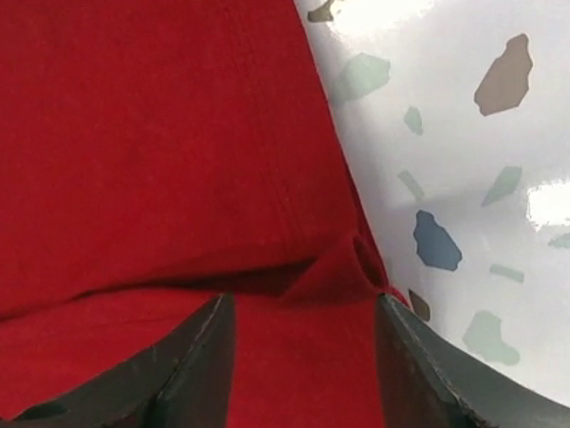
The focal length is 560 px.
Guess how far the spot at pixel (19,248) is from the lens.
about 22 cm
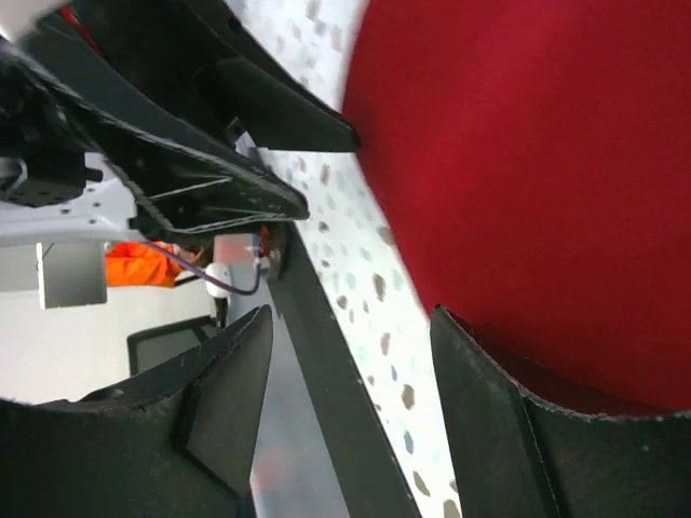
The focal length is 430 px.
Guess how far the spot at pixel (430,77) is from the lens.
about 19 cm
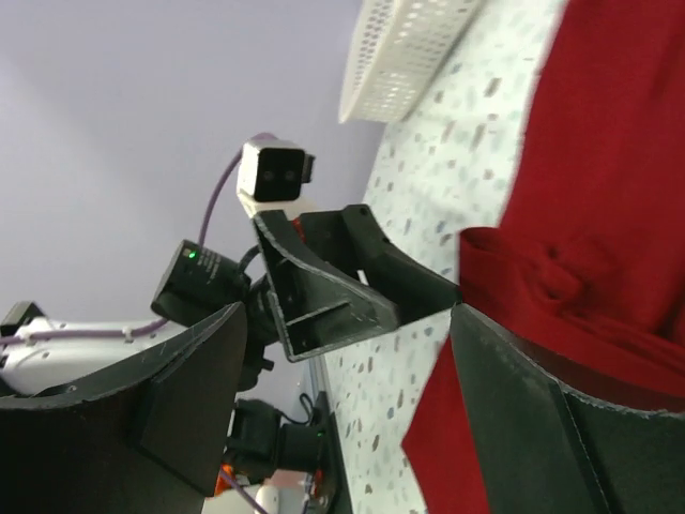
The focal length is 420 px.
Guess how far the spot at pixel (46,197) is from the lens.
about 68 cm
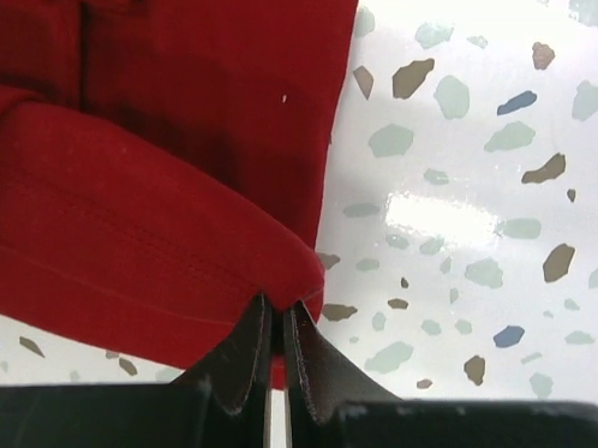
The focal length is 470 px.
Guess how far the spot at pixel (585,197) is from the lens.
about 22 cm
